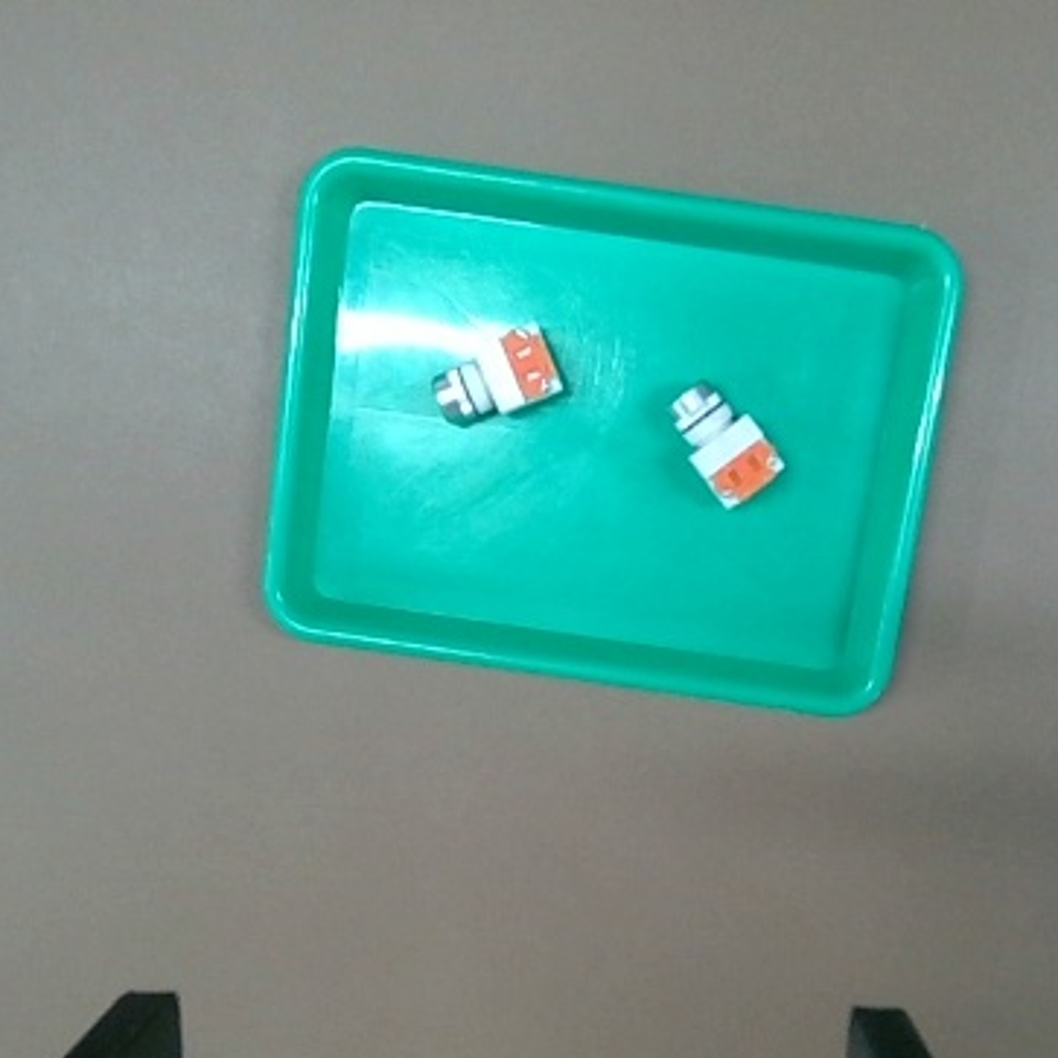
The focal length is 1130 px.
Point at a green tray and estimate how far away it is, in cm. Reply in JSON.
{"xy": [549, 537], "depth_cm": 61.7}
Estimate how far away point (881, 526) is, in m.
0.597
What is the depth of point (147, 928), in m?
0.661
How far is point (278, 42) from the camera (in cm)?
57.5
